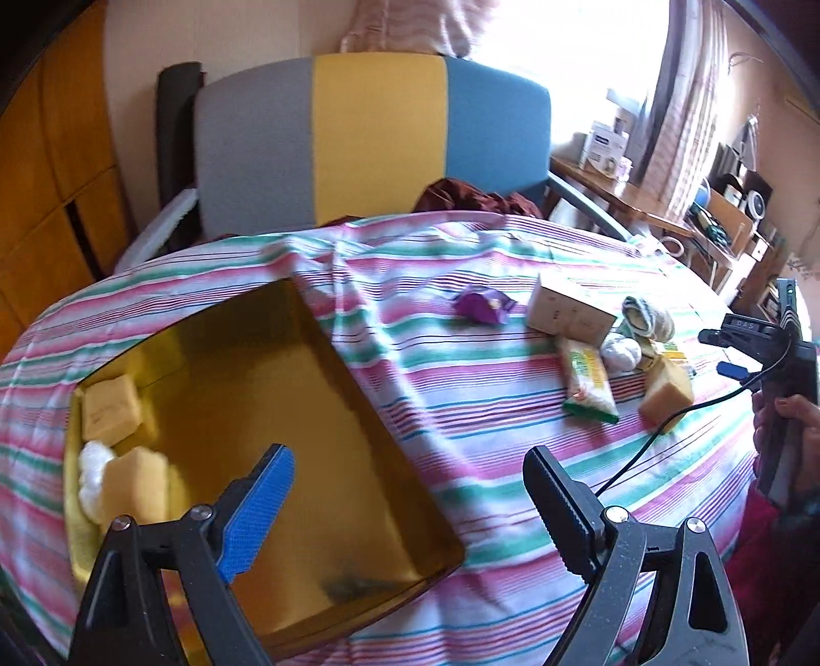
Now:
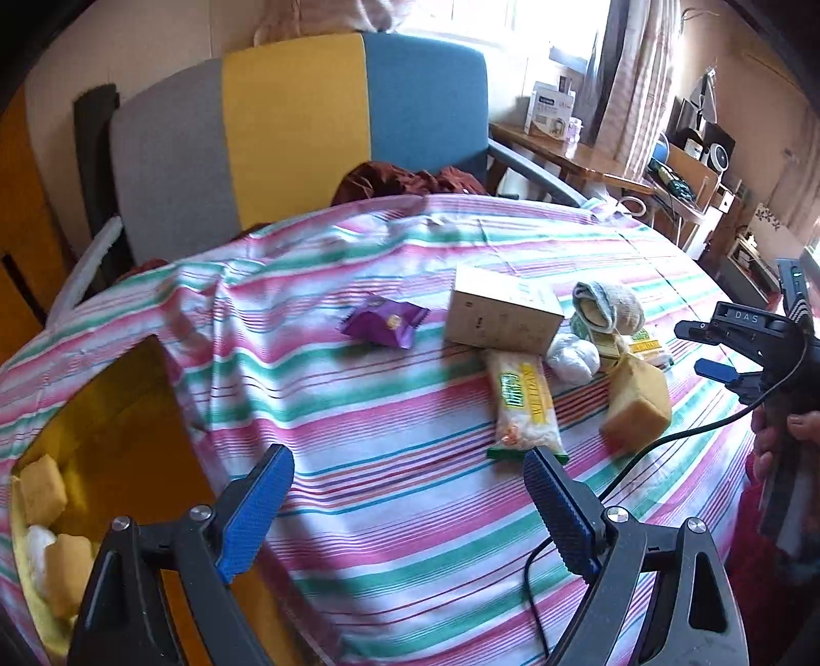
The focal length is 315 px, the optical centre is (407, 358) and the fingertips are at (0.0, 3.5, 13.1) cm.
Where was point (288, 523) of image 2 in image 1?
[414, 442]
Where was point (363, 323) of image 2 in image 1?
[469, 302]
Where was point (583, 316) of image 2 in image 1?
[630, 322]
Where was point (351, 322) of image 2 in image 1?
[460, 299]
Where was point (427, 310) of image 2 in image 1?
[515, 302]
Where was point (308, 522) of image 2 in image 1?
[430, 441]
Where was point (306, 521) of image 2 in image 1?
[428, 439]
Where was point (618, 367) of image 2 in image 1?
[653, 365]
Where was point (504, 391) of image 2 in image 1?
[574, 364]
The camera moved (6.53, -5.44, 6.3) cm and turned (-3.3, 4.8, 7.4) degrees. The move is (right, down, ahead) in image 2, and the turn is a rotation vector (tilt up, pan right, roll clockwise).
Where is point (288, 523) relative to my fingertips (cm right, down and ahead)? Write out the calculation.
Same point in image 1: (414, 442)
Lens distortion: too large to triangulate
Estimated depth ≈ 16.9 cm
Right of the camera ≈ -7.5 cm
Down from the camera ≈ 10.5 cm
Offset = (right, down, depth) − fingertips = (-7.5, 10.5, 16.9) − (0.0, 3.5, 13.1) = (-7.5, 7.0, 3.8) cm
Between the fingers? no
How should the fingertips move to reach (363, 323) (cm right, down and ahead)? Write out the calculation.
Same point in image 1: (469, 302)
Lens distortion: small
Without the rotation = (469, 302) rotated by (3.3, -4.8, -7.4) degrees = (434, 278)
Shift in x = 434 − 363 = 71 px
Pixels from centre = 434 − 407 = 27 px
Depth = (focal length × move right − pixels from centre × move ahead) ÷ shift = (315 × 6.53 − 27 × 6.3) ÷ 71 = (2056.95 − 170.1) ÷ 71 = 1886.85 ÷ 71 = 26.6 cm
Right of the camera = (x − centre x) × depth ÷ focal length = (363 − 407) × 26.6 ÷ 315 = -3.7 cm
Down from the camera = (y − centre y) × depth ÷ focal length = (323 − 358) × 26.6 ÷ 315 = -3.0 cm
Offset = (right, down, depth) − fingertips = (-3.7, -3.0, 26.6) − (0.0, 3.5, 13.1) = (-3.7, -6.5, 13.5) cm
Between the fingers? no
